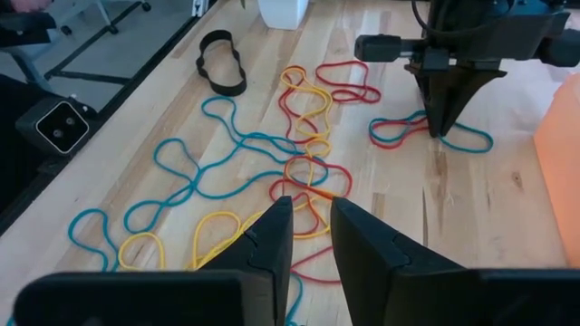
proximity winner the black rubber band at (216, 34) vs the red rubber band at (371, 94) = the red rubber band
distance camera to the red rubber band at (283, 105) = 35.5 cm
